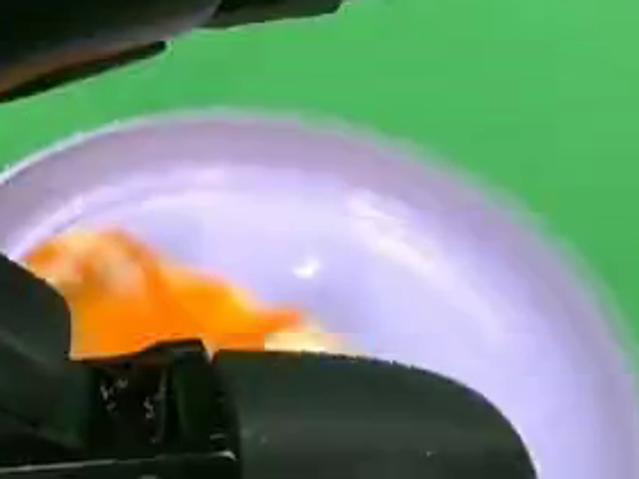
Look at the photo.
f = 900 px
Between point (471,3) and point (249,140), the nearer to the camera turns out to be point (249,140).
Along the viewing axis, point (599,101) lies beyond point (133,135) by 5.1 in.
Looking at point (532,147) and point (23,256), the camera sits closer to point (23,256).
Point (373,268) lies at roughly 11.5 in from the camera.
